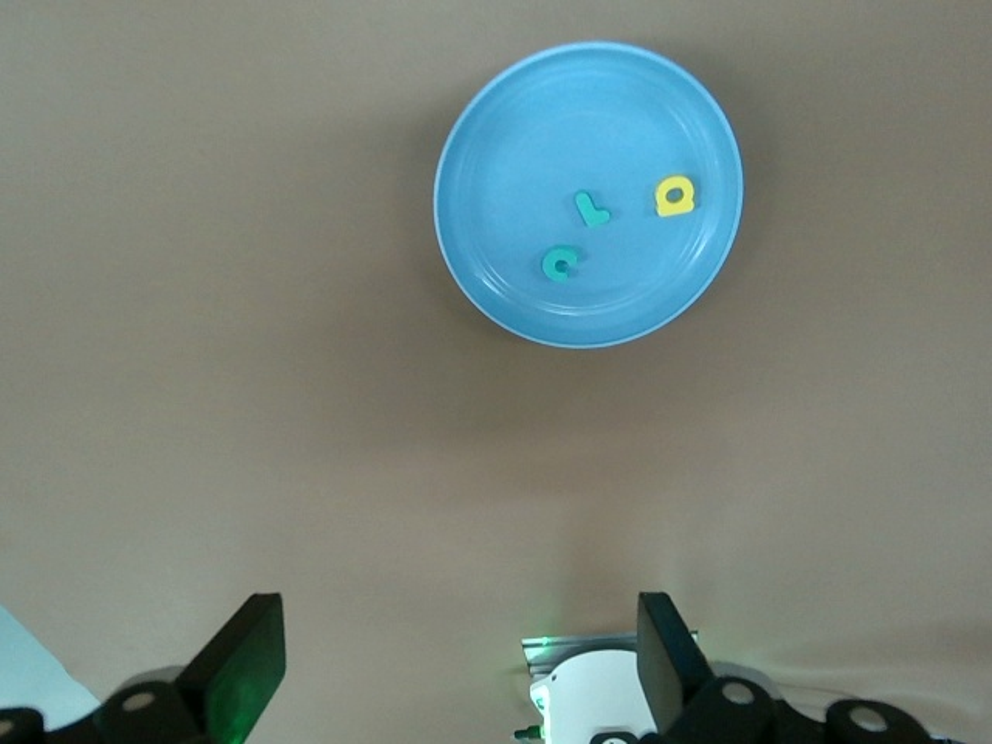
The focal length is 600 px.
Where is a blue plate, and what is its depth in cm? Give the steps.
Position in the image: (591, 182)
Edge pixels: (478, 306), (699, 84)
Size in pixels = √((699 − 478)² + (306 − 84)²) = 313 px
Real size ≈ 19.3 cm
Distance from the camera = focal length × real size ÷ size in pixels = 600 × 19.3 ÷ 313 = 37.0 cm
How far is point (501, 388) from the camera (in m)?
0.490
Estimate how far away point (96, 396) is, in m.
0.510
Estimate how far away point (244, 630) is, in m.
0.129
